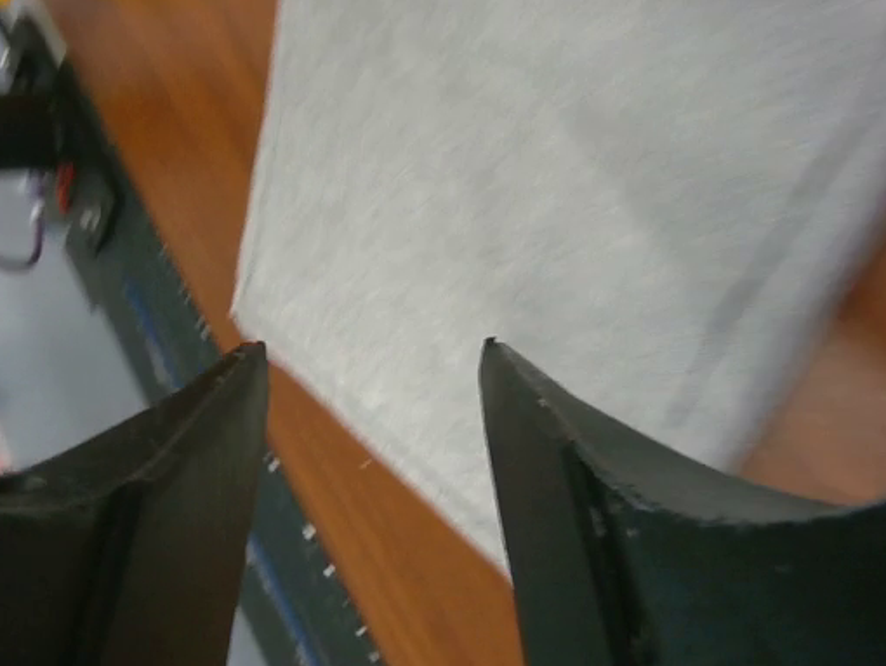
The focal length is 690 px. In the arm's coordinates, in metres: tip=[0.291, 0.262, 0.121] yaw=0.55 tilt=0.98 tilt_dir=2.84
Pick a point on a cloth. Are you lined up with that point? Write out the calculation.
Cloth: pixel (591, 115)
Where the gripper would land, going straight down: (604, 282)
Offset right in the image ≈ -0.007 m
Offset up in the image ≈ 0.054 m
Image right, in the arm's axes = (cos(yaw), sin(yaw)) = (cos(0.55), sin(0.55)) = (0.853, 0.523)
Image up, in the arm's axes = (-sin(yaw), cos(yaw)) = (-0.523, 0.853)
Move = offset right * image right + offset up * image up = -0.007 * (0.853, 0.523) + 0.054 * (-0.523, 0.853) = (-0.034, 0.042) m
Target = tip + move = (0.291, 0.262) + (-0.034, 0.042) = (0.257, 0.304) m
Distance to move = sqrt((-0.034)^2 + 0.042^2) = 0.054 m
Lined up (within 0.02 m)? 0.054 >= 0.02, so no
